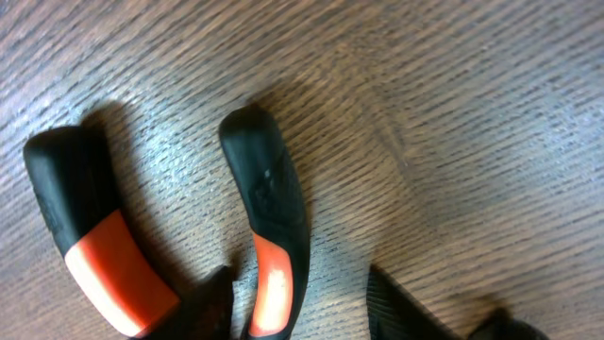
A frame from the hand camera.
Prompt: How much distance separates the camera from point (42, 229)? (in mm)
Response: 97 millimetres.

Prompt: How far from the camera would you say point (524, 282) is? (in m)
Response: 0.094 metres.

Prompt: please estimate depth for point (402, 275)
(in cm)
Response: 9.6 centimetres.

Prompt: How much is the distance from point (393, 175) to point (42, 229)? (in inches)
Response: 4.3 inches.

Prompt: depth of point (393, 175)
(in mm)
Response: 82 millimetres.

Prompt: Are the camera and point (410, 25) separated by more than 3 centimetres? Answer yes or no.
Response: Yes.

